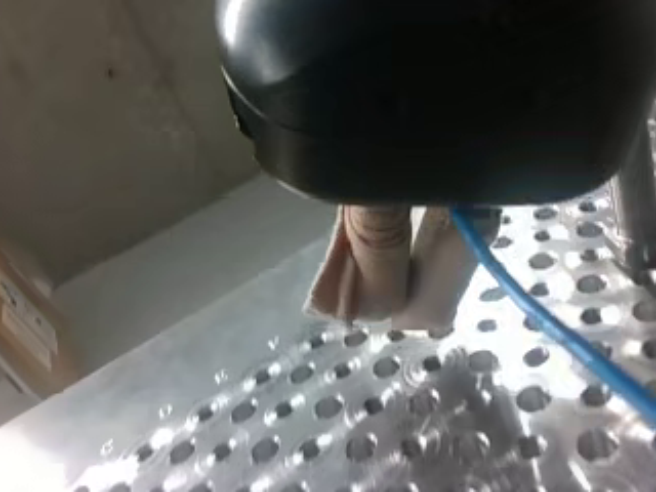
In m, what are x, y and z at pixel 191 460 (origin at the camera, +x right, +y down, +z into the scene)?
(-0.038, 0.060, 0.177)

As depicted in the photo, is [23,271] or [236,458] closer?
[236,458]

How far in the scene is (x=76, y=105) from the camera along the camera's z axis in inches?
82.66

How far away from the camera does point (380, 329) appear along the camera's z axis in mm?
195

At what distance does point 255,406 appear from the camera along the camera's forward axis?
0.611ft

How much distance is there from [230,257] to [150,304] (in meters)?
0.27

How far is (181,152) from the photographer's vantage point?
7.580 feet

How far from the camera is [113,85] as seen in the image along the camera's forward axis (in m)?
2.13

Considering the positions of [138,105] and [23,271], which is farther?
[138,105]

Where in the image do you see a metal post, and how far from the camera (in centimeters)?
[640, 206], 16.6 centimeters

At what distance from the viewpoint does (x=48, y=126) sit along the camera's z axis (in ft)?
6.82

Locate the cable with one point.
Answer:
(589, 347)

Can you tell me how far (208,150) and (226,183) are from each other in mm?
143

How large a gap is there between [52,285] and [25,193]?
1.032 ft

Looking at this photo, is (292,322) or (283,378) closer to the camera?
(283,378)

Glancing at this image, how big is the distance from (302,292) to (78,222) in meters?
2.15

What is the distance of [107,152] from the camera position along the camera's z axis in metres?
2.19

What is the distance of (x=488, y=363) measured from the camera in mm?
163

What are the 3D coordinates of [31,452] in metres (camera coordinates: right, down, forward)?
(-0.097, 0.068, 0.211)
